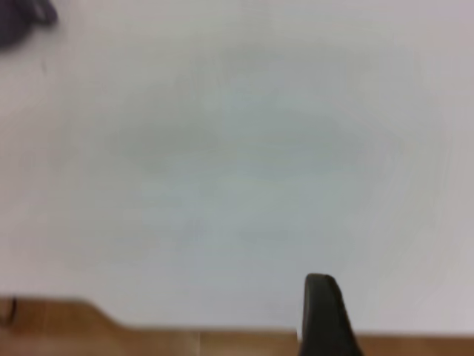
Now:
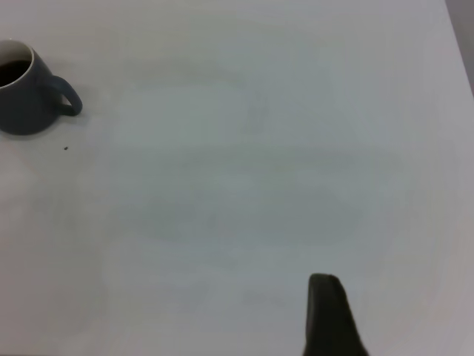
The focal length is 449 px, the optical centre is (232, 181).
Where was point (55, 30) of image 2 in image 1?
out of view
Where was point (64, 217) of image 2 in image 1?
[44, 142]
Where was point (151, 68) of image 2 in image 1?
out of view
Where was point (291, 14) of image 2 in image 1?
out of view
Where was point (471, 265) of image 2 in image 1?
out of view
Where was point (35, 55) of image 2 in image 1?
out of view
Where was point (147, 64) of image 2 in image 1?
out of view
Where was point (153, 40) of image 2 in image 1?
out of view
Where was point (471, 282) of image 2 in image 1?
out of view
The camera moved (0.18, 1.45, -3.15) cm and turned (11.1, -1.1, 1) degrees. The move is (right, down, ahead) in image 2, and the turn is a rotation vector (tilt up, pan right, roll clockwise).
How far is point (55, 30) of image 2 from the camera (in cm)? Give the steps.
Same point in image 1: out of view, so can't triangulate
Depth by eye ≈ 65.4 cm
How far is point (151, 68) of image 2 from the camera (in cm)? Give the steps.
Same point in image 1: out of view, so can't triangulate
Depth by eye ≈ 62.0 cm
